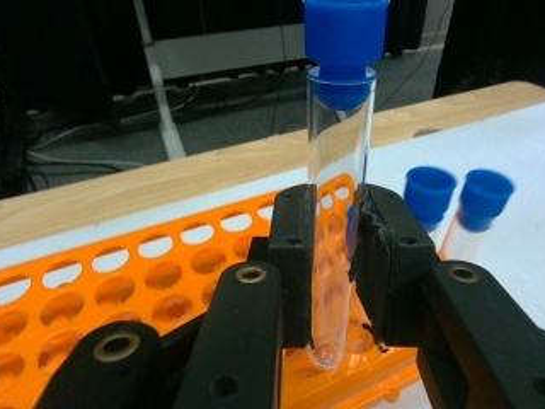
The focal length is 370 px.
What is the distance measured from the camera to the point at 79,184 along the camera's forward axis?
1.197 feet

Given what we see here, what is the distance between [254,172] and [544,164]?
27.6cm

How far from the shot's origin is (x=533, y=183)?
0.307 meters

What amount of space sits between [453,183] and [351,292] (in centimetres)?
5.6

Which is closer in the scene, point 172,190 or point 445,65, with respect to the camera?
point 172,190

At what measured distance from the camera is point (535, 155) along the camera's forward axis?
33.9cm

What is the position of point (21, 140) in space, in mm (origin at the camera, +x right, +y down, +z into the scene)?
(-998, -255, 1543)

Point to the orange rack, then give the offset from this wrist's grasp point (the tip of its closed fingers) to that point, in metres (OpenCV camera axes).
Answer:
[109,288], offset (-0.096, 0.033, 0.071)

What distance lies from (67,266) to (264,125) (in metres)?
1.586

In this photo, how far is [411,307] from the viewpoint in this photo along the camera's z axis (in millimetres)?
76

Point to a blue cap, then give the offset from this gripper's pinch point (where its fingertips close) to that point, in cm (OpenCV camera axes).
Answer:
(344, 34), offset (-0.7, -3.4, -5.6)

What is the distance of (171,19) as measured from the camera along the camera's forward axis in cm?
165.5

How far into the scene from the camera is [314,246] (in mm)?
82

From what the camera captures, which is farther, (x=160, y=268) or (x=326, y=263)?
(x=160, y=268)

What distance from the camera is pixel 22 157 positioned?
1461mm

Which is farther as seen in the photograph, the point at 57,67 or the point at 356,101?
the point at 57,67

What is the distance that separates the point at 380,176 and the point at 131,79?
1906 mm

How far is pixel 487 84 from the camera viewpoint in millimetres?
1272

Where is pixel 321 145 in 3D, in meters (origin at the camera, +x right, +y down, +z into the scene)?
(0.009, -0.011, 0.069)
